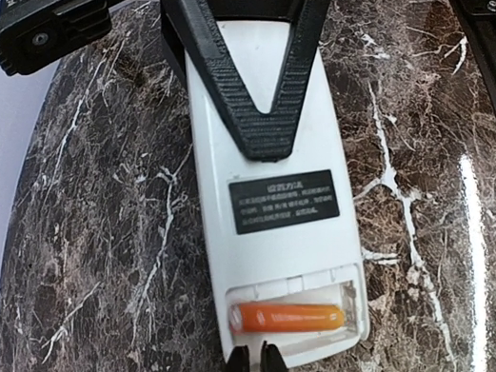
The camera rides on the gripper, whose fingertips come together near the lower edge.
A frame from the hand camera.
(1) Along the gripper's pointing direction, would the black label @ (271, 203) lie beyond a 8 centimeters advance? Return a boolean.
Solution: False
